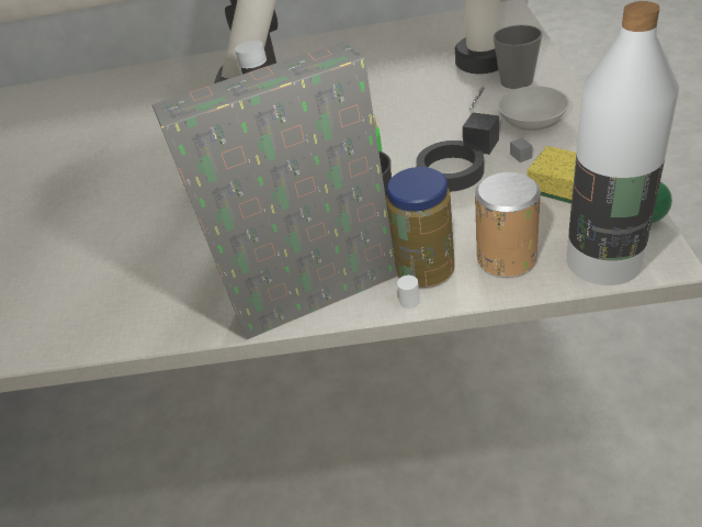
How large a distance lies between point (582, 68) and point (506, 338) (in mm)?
1537

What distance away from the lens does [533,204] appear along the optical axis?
28.40 inches

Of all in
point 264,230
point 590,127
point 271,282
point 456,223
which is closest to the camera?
point 590,127

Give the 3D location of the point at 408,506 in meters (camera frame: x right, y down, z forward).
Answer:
(0.127, 0.537, 1.415)

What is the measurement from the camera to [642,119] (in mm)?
606

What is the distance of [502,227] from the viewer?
73.4 centimetres

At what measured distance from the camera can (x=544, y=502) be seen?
137.6cm

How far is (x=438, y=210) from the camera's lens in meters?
0.720

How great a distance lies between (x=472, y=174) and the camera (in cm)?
92.3

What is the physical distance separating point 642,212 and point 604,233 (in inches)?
1.71

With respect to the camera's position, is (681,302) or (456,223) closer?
(456,223)

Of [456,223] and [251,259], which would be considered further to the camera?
[456,223]

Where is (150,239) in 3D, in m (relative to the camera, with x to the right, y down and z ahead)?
(-0.300, -0.035, 0.961)

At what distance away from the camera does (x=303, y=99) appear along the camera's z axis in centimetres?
62.2

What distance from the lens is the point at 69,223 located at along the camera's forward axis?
3.371ft

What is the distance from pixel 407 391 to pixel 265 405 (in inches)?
14.64

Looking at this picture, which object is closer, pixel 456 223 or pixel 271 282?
pixel 271 282

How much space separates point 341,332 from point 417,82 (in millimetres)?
611

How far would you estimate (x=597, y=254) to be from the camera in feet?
2.394

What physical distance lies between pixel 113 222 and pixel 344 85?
54.1 cm

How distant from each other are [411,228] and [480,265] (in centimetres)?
12.5

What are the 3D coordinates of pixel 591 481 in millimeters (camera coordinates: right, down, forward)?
(524, 474, 1394)

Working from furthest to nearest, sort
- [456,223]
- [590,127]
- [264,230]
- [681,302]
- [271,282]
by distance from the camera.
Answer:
[681,302] → [456,223] → [271,282] → [264,230] → [590,127]
